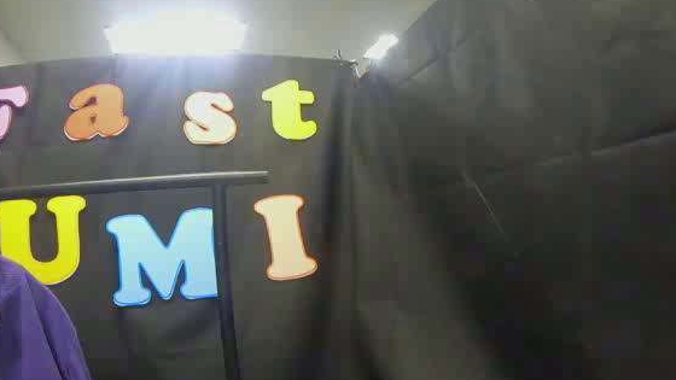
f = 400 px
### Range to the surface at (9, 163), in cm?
about 96.6 centimetres

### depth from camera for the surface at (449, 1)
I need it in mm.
about 924 millimetres

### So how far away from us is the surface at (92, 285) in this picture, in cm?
about 96.4 centimetres

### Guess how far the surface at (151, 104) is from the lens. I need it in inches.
about 48.9 inches

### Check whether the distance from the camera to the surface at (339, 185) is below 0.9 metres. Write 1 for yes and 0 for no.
0

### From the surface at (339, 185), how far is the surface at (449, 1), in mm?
about 792 millimetres

